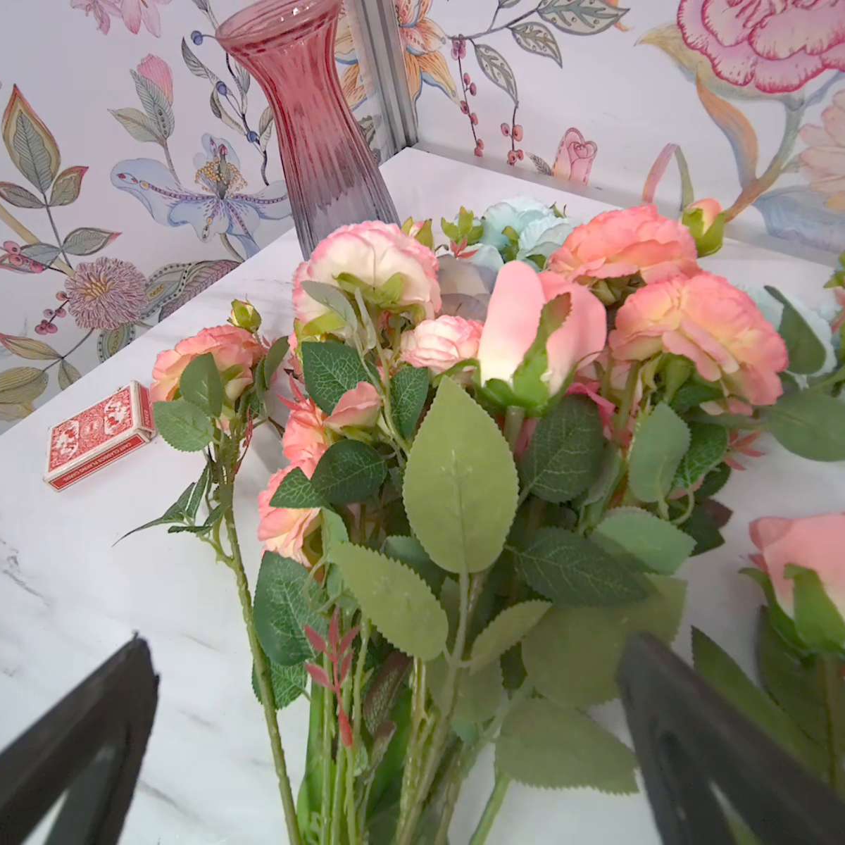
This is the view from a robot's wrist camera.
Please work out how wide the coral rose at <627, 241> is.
roughly 3.6 centimeters

